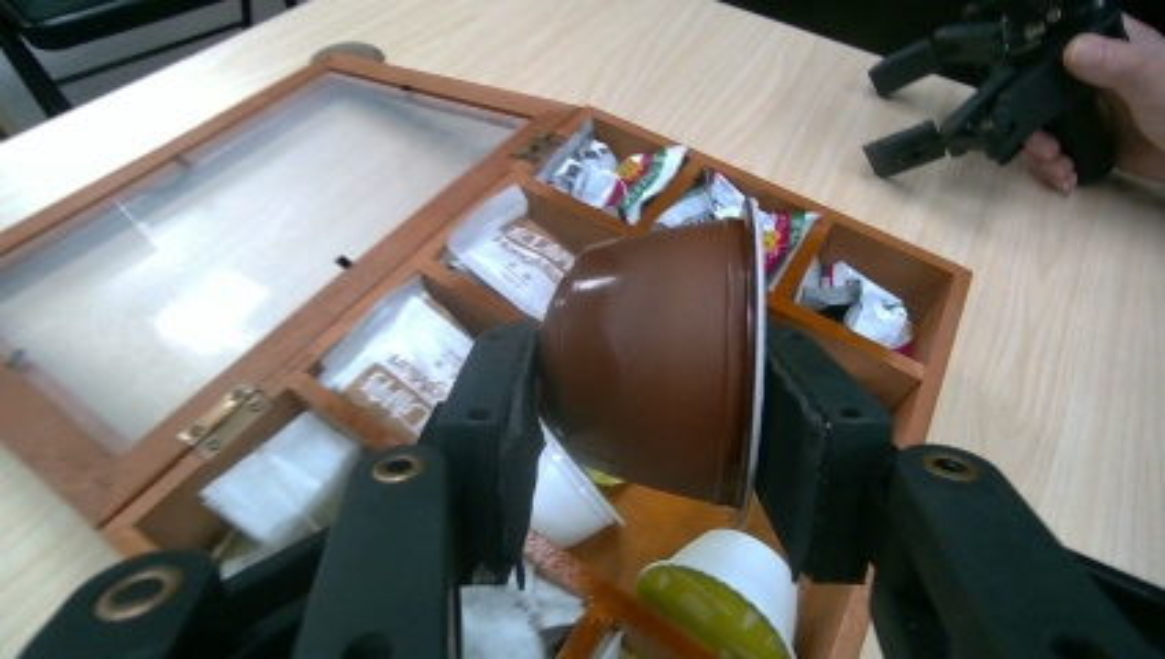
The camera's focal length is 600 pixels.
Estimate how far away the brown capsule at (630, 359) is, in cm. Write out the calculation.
True span ≈ 3.5 cm
Opposite edges: (542, 359), (765, 359)
Apparent span = 765 − 542 = 223 px
Depth = focal length × true span / apparent span = 600 × 3.5 / 223 = 9.4 cm
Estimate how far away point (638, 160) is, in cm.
28.9
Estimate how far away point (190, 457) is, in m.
0.182
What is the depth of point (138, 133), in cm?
34.9
